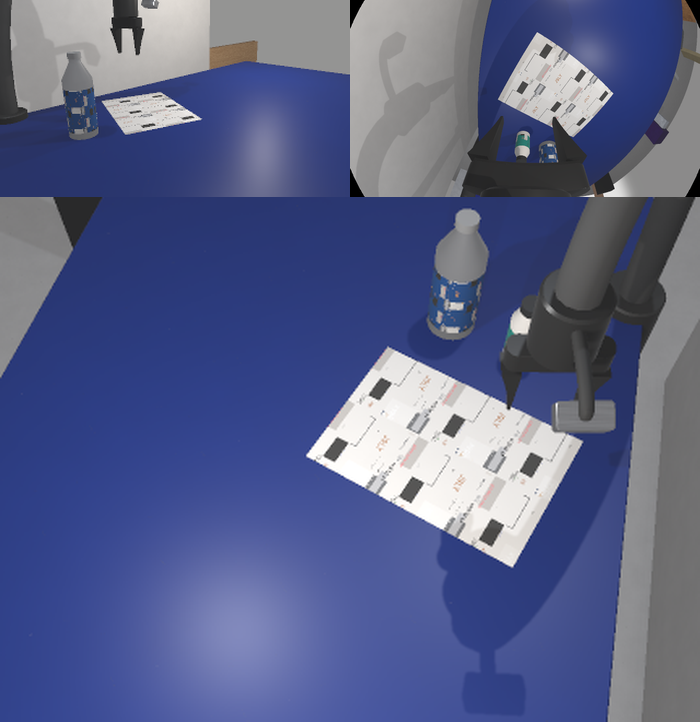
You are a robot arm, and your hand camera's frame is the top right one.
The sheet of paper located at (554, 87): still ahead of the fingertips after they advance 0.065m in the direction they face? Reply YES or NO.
YES

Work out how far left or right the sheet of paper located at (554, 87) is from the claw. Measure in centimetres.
right by 7.0cm

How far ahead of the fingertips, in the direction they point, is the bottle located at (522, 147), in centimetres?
about 8.4cm

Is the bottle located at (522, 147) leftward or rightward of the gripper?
left

